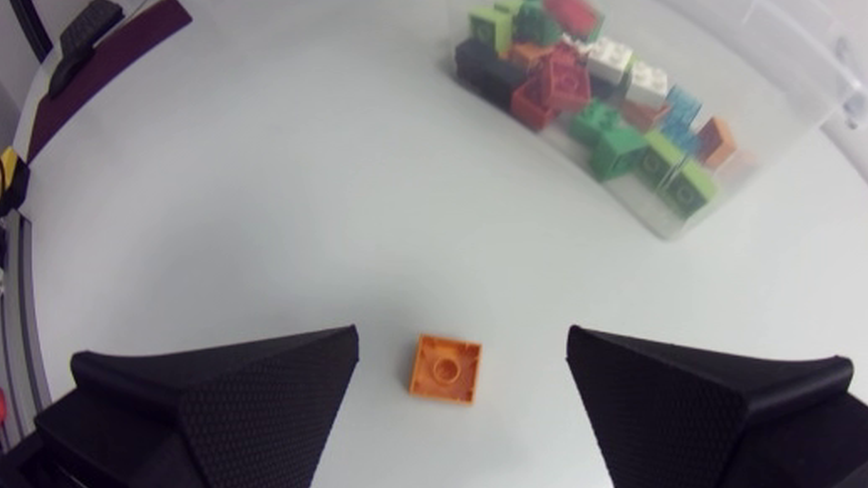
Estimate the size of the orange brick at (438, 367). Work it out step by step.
Actual span ~ 3.1 cm
Endpoints: (415, 364), (476, 374)
Span in the image = sqrt((476 - 415)**2 + (374 - 364)**2) = 62 px
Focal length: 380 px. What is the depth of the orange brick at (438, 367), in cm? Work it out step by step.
Depth = focal length * actual span / span in the image = 380 * 3.1 / 62 = 19.0 cm
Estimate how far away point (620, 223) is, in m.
0.251
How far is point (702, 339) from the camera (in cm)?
21.3
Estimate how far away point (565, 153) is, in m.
0.272
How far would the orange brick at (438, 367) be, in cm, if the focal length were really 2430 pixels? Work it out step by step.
Depth = focal length * actual span / span in the image = 2430 * 3.1 / 62 = 121.5 cm
